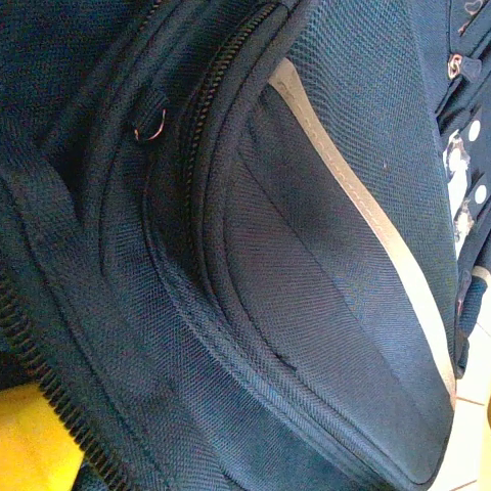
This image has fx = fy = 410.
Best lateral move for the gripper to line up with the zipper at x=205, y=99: left.
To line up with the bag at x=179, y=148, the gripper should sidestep left.
